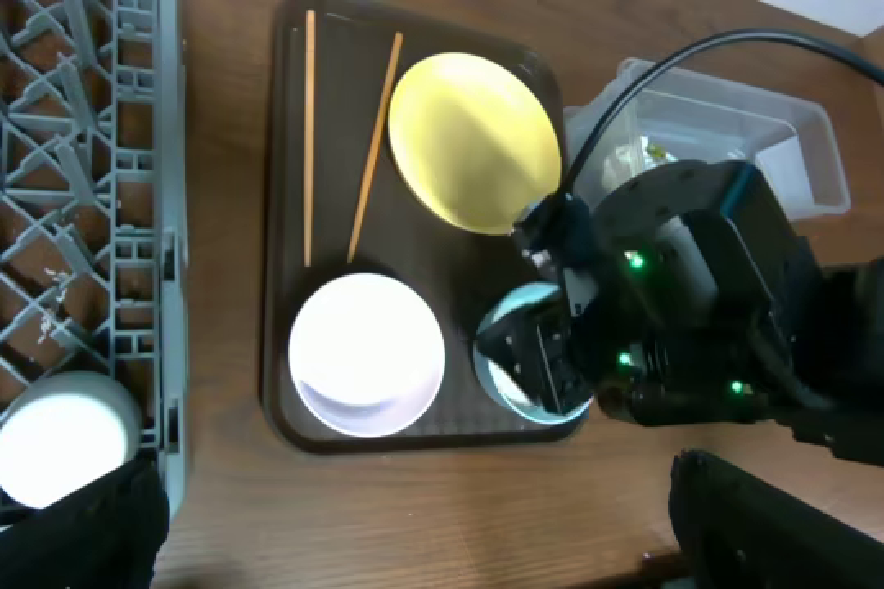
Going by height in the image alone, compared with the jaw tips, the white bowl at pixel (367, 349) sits higher.
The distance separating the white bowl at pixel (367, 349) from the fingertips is 33.8 cm.
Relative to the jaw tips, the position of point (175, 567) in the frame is lower.
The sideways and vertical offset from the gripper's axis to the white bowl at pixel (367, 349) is 3.4 cm left and 15.7 cm down.
